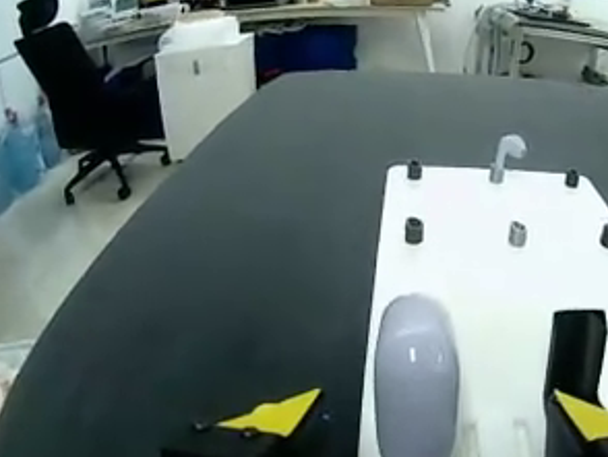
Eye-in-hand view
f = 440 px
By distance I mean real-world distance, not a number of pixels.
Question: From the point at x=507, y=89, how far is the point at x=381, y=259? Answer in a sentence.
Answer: The distance separating the point at x=507, y=89 and the point at x=381, y=259 is roughly 0.441 meters.

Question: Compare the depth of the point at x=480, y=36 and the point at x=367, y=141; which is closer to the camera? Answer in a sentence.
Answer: For the point at x=480, y=36 versus the point at x=367, y=141, closer to the camera is the point at x=367, y=141.

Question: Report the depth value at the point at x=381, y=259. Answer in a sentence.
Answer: The camera sees the point at x=381, y=259 at a depth of 0.233 meters.

